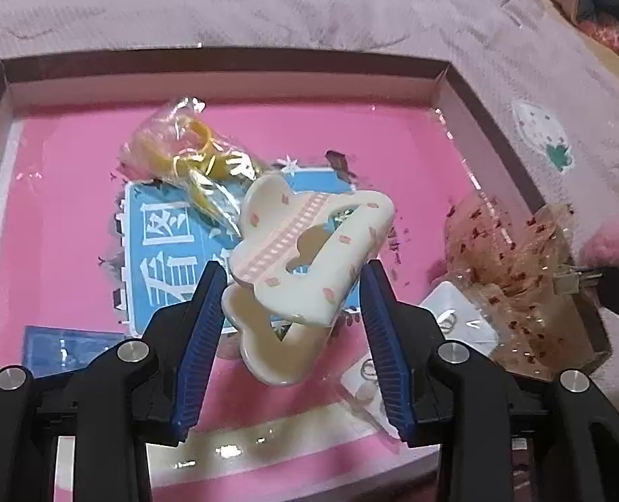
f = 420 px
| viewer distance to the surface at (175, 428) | 7 cm |
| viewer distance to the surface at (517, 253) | 20 cm |
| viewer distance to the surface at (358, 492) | 13 cm |
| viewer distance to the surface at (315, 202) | 13 cm |
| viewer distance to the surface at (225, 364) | 17 cm |
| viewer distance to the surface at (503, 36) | 37 cm |
